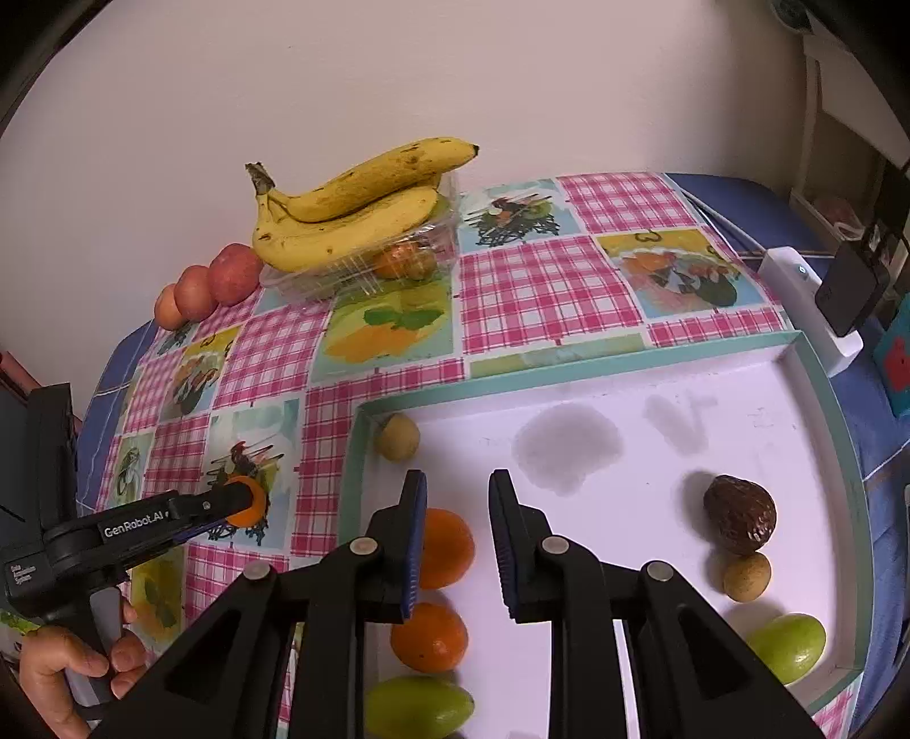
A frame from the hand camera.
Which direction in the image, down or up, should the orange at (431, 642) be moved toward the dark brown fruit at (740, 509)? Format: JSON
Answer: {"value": "up"}
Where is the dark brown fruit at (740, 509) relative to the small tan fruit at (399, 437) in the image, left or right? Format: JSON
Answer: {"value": "right"}
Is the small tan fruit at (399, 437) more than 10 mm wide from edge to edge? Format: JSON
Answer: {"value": true}
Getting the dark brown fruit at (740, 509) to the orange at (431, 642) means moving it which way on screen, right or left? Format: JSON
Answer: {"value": "left"}
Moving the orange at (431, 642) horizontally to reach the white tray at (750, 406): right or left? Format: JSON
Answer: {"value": "right"}
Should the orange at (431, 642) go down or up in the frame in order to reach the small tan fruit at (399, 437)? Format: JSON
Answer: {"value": "up"}
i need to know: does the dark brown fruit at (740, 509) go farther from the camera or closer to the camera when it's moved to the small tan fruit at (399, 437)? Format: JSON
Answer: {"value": "farther"}
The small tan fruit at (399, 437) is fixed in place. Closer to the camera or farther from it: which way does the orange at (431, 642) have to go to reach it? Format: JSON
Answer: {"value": "farther"}
